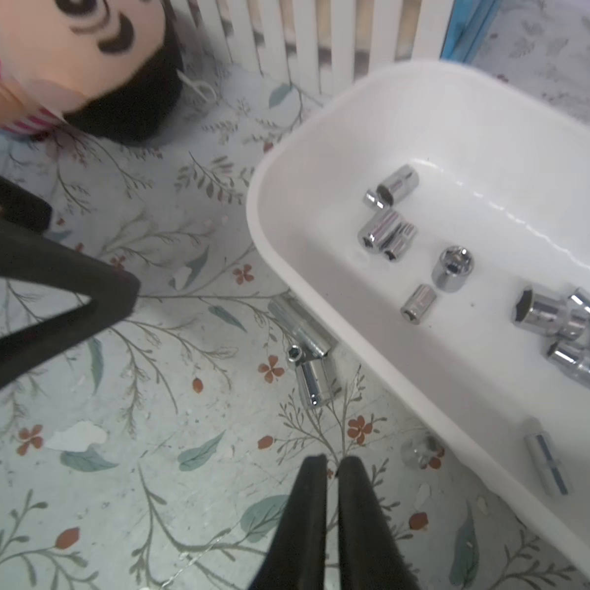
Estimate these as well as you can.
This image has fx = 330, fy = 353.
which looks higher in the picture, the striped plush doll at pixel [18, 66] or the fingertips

The striped plush doll at pixel [18, 66]

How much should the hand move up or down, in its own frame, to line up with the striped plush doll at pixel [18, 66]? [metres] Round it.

Up: 0.11 metres

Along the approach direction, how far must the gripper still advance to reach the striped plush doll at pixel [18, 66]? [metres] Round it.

0.18 metres

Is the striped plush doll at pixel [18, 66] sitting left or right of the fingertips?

Left

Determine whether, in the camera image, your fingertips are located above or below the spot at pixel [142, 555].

Above

